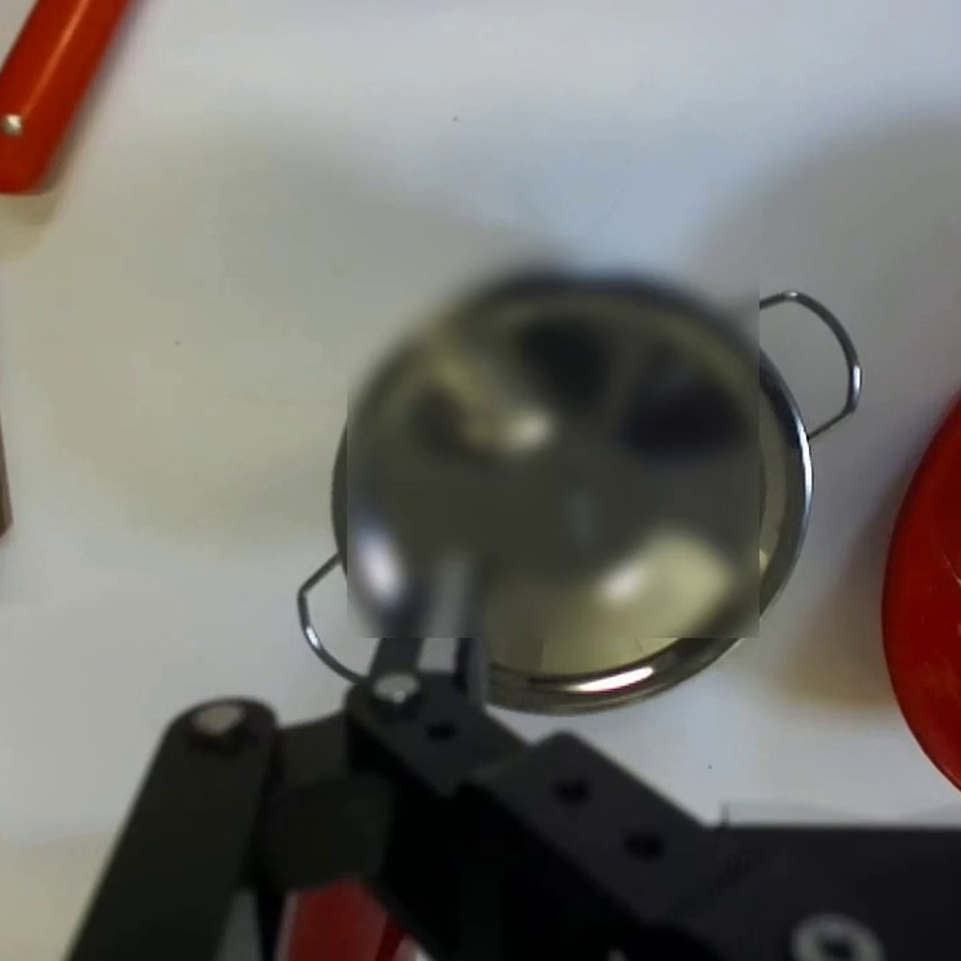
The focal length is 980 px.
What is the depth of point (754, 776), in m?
0.313
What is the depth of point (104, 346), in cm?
25.5
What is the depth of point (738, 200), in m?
0.253
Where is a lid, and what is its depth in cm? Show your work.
Location: (575, 469)
Edge pixels: (335, 493), (808, 493)
Size in the image = 808 - 335 = 473 px
Real size ≈ 10.1 cm
Distance from the camera = focal length × real size / size in the image = 980 × 10.1 / 473 = 20.9 cm
